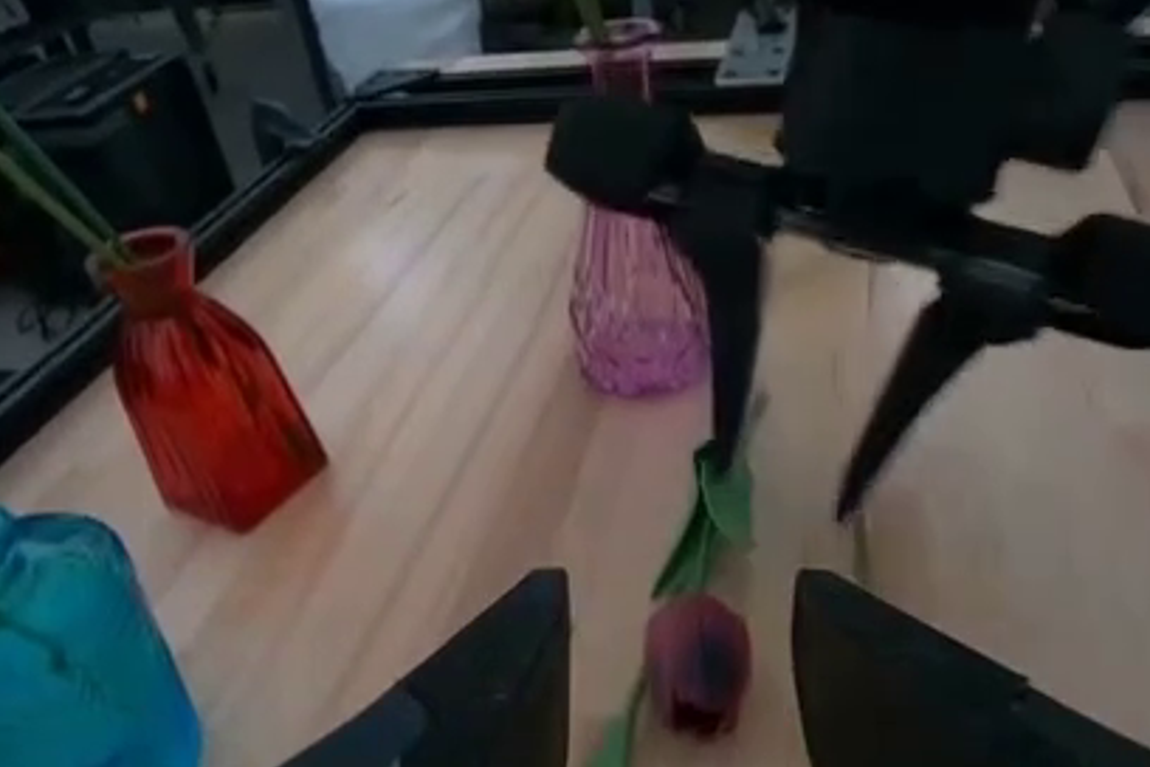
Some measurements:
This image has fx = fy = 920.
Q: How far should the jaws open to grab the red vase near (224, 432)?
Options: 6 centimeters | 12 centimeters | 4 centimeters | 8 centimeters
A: 6 centimeters
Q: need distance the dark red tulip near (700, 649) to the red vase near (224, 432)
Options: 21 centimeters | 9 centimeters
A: 21 centimeters
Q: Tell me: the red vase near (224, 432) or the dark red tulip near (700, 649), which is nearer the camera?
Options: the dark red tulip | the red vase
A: the dark red tulip
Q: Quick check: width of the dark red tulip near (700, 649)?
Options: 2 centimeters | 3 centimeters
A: 3 centimeters
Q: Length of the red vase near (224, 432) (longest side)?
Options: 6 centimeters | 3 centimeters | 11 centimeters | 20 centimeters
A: 11 centimeters
